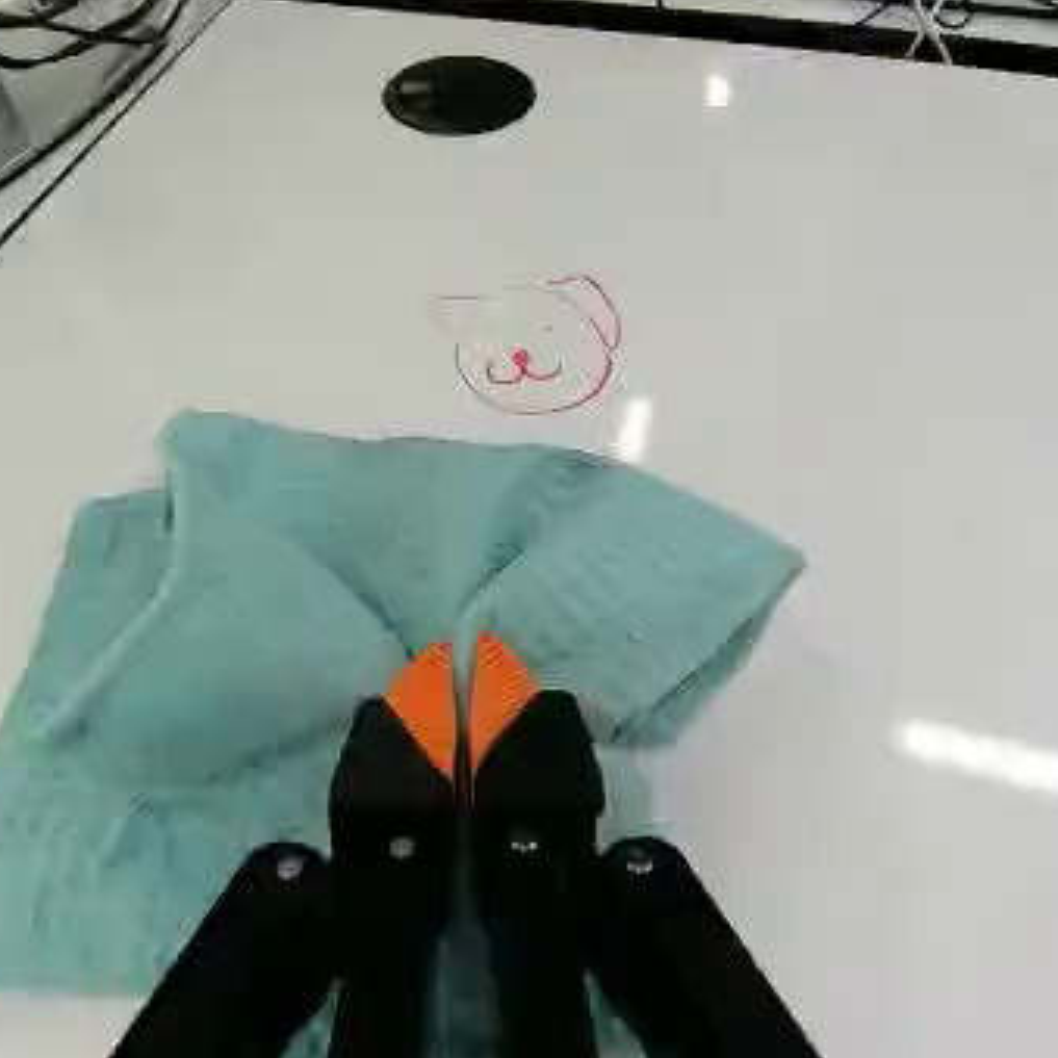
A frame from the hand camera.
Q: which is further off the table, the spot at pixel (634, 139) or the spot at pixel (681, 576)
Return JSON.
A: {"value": "spot at pixel (681, 576)"}
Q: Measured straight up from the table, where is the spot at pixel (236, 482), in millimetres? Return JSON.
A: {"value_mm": 29}
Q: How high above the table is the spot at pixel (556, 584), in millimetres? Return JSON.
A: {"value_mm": 40}
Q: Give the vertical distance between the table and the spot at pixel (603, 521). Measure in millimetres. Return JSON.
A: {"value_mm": 38}
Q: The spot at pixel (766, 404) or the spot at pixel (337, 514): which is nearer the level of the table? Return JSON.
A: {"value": "spot at pixel (766, 404)"}
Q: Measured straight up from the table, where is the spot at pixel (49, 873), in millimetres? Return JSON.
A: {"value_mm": 17}
